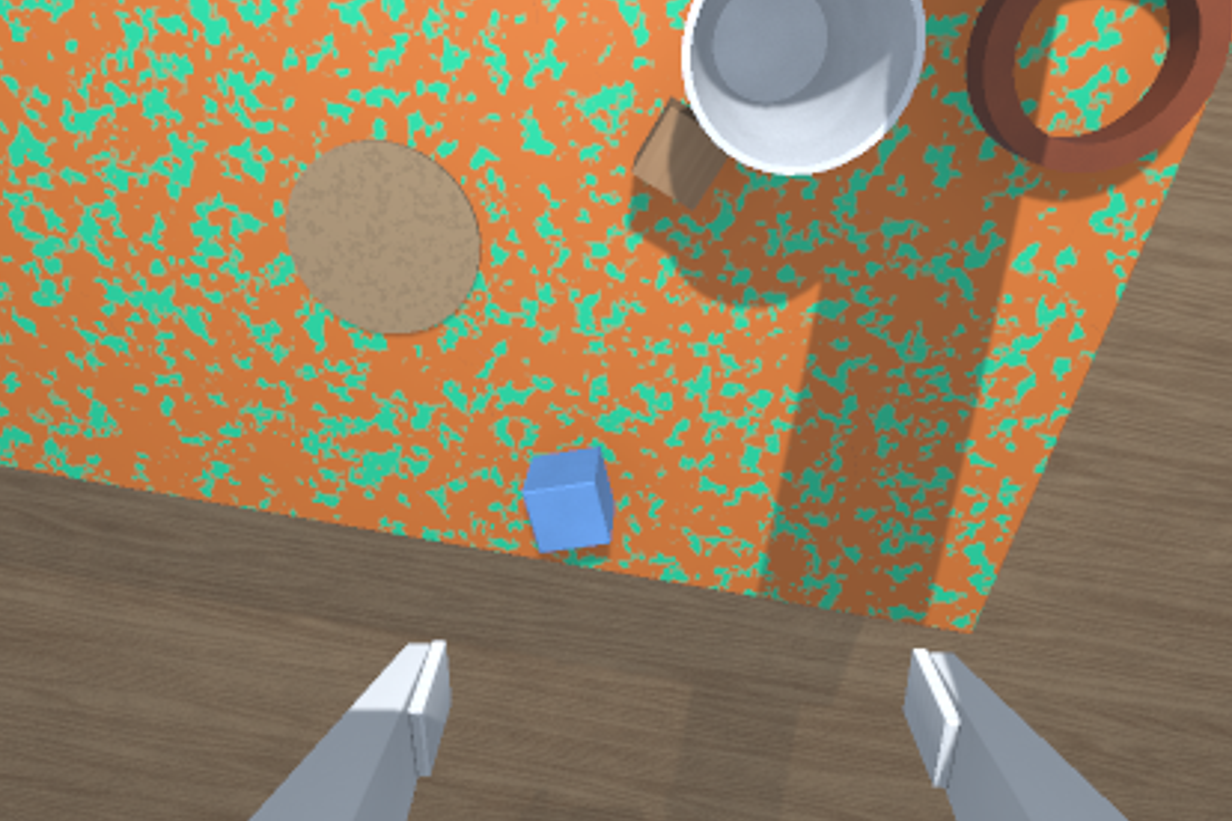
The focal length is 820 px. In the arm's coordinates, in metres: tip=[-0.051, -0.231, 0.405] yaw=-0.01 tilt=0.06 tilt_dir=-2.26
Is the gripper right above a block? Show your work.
Block: at (679, 156)
Spot straight below the gripper: (673, 229)
Error right in the image ≈ 0.002 m
Error up in the image ≈ 0.044 m
Image right, in the arm's axes = (cos(yaw), sin(yaw)) = (cos(-0.01), sin(-0.01)) = (1.000, -0.010)
Image up, in the arm's axes = (-sin(yaw), cos(yaw)) = (0.010, 1.000)
Move = error right × image right + error up × image up = 0.002 × (1.000, -0.010) + 0.044 × (0.010, 1.000) = (0.002, 0.044) m
New position = tip + move = (-0.051, -0.231) + (0.002, 0.044) = (-0.049, -0.187) m
Distance to move = √(0.002² + 0.044²) = 0.044 m
Lined up (within 0.02 m)? 0.044 ≥ 0.02, so no
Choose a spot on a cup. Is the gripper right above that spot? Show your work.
Cup: at (804, 46)
Spot straight below the gripper: (673, 229)
Error right in the image ≈ 0.058 m
Error up in the image ≈ 0.087 m
Image right, in the arm's axes = (cos(yaw), sin(yaw)) = (cos(-0.01), sin(-0.01)) = (1.000, -0.010)
Image up, in the arm's axes = (-sin(yaw), cos(yaw)) = (0.010, 1.000)
Move = error right × image right + error up × image up = 0.058 × (1.000, -0.010) + 0.087 × (0.010, 1.000) = (0.059, 0.086) m
New position = tip + move = (-0.051, -0.231) + (0.059, 0.086) = (0.008, -0.145) m
Distance to move = √(0.059² + 0.086²) = 0.104 m
Lined up (within 0.02 m)? 0.104 ≥ 0.02, so no
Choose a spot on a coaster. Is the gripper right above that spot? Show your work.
Coaster: at (382, 236)
Spot straight below the gripper: (673, 229)
Error right in the image ≈ -0.152 m
Error up in the image ≈ -0.006 m
Image right, in the arm's axes = (cos(yaw), sin(yaw)) = (cos(-0.01), sin(-0.01)) = (1.000, -0.010)
Image up, in the arm's axes = (-sin(yaw), cos(yaw)) = (0.010, 1.000)
Move = error right × image right + error up × image up = -0.152 × (1.000, -0.010) + (-0.006) × (0.010, 1.000) = (-0.152, -0.004) m
New position = tip + move = (-0.051, -0.231) + (-0.152, -0.004) = (-0.203, -0.235) m
Distance to move = √((-0.152)² + (-0.004)²) = 0.152 m
Lined up (within 0.02 m)? 0.152 ≥ 0.02, so no
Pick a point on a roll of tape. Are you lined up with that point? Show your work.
Roll of tape: at (1176, 75)
Spot straight below the gripper: (673, 229)
Error right in the image ≈ 0.220 m
Error up in the image ≈ 0.074 m
Image right, in the arm's axes = (cos(yaw), sin(yaw)) = (cos(-0.01), sin(-0.01)) = (1.000, -0.010)
Image up, in the arm's axes = (-sin(yaw), cos(yaw)) = (0.010, 1.000)
Move = error right × image right + error up × image up = 0.220 × (1.000, -0.010) + 0.074 × (0.010, 1.000) = (0.221, 0.072) m
New position = tip + move = (-0.051, -0.231) + (0.221, 0.072) = (0.170, -0.159) m
Distance to move = √(0.221² + 0.072²) = 0.232 m
Lined up (within 0.02 m)? 0.232 ≥ 0.02, so no
